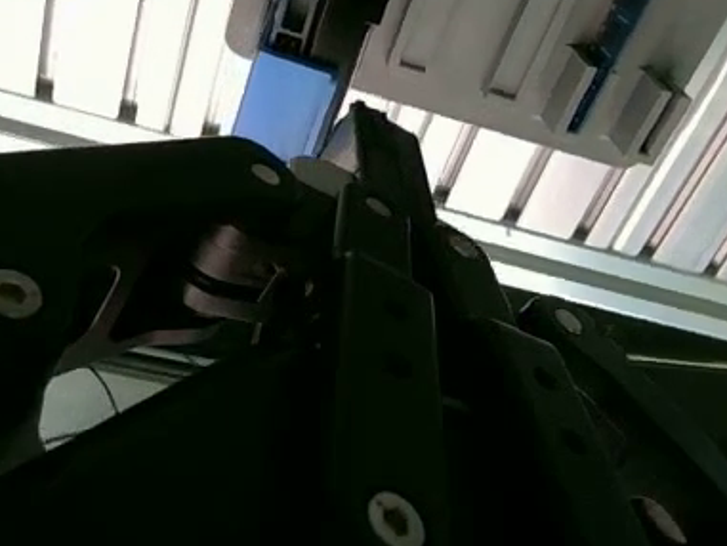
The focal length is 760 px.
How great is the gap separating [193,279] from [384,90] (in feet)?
0.816

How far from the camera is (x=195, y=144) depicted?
109 mm

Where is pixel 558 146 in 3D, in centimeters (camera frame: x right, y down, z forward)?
(9.2, -6.1, 36.2)

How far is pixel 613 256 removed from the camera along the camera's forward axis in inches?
16.08

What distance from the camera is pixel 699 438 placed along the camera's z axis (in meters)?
0.108

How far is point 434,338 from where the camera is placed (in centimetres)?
9.4

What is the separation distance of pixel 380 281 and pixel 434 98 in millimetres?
259

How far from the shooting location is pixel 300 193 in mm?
117

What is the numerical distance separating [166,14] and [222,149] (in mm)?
241

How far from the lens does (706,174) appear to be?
1.256ft

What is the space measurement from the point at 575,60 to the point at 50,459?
30.7cm

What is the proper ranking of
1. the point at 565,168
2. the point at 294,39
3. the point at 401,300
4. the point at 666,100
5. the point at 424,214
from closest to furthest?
the point at 401,300 → the point at 424,214 → the point at 294,39 → the point at 666,100 → the point at 565,168

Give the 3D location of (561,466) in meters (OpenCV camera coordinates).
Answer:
(0.021, 0.020, 0.083)

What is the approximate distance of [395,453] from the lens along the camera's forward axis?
7.4 cm

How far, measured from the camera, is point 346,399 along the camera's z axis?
7.6 cm

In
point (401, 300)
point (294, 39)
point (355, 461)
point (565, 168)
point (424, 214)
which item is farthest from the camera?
point (565, 168)

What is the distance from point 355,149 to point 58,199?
7.1cm

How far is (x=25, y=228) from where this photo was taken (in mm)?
80

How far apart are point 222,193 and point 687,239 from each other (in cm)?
35.7

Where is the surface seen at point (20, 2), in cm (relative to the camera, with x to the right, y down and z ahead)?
(-15.2, -11.9, 31.5)

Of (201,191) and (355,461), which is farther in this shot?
(201,191)

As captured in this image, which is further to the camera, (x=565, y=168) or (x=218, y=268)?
(x=565, y=168)

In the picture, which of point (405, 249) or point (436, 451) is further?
point (405, 249)
